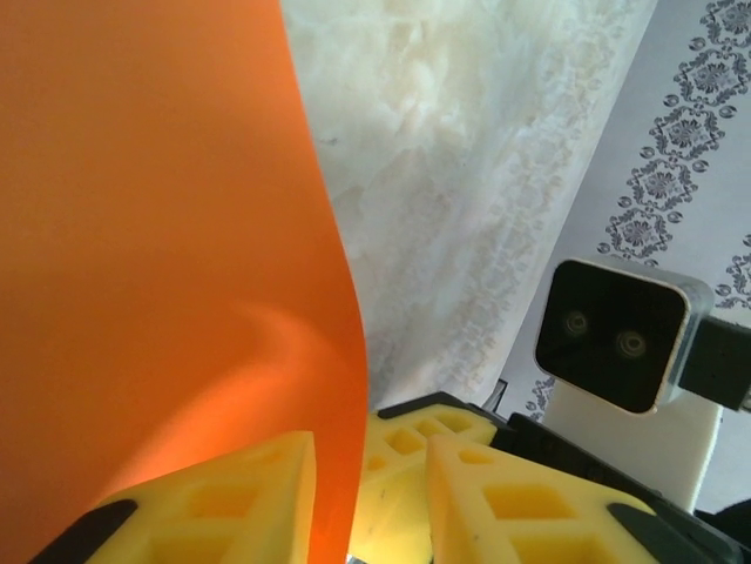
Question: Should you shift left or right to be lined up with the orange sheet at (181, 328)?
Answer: left

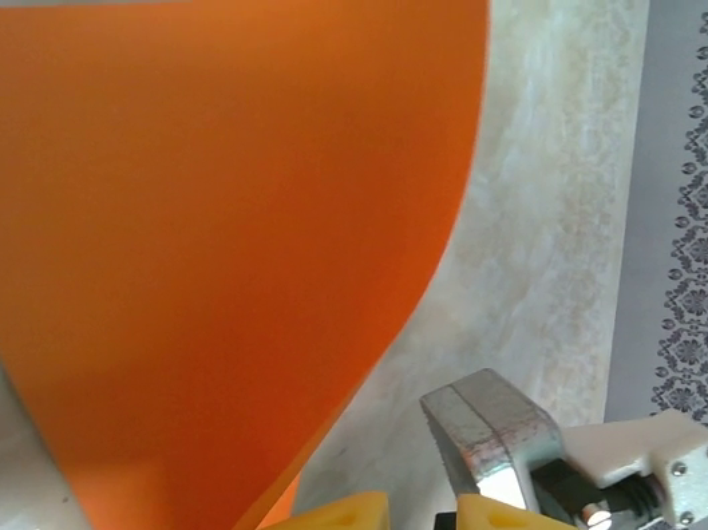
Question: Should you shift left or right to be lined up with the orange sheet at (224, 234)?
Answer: left

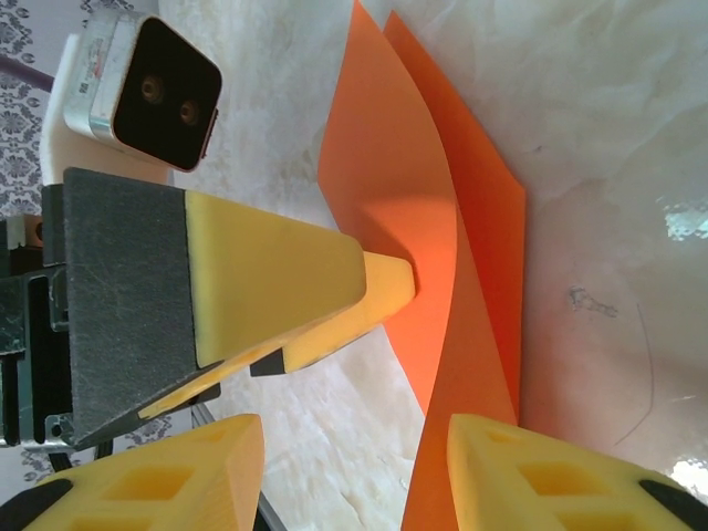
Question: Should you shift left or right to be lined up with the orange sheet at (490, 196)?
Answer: right

